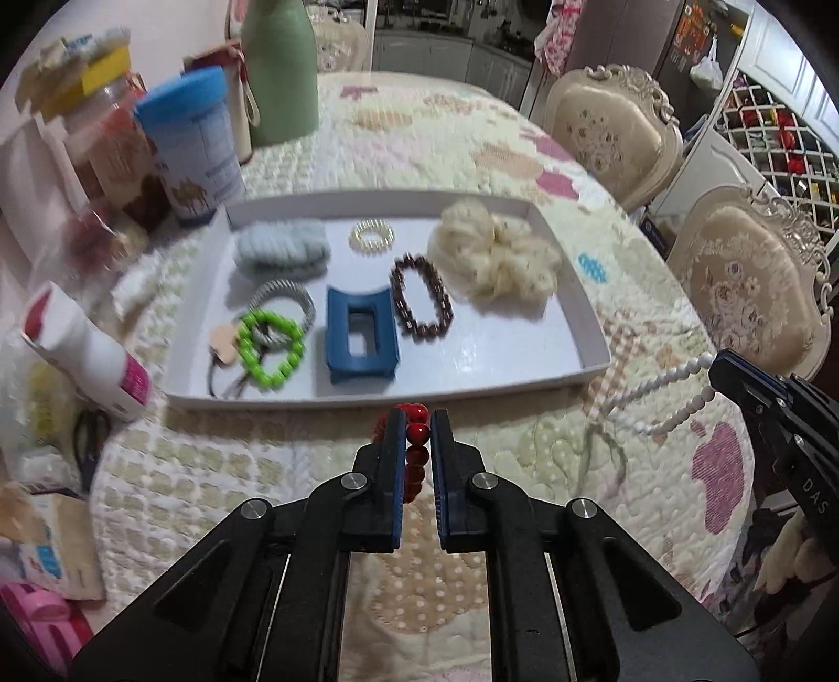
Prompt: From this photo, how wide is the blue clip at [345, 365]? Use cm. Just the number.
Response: 4.7

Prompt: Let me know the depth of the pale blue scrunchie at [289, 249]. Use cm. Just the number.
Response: 24.2

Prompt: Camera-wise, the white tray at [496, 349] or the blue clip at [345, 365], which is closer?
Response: blue clip

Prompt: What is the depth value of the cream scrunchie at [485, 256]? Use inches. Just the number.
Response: 10.5

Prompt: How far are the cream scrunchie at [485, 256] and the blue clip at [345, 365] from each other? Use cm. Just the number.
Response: 15.1

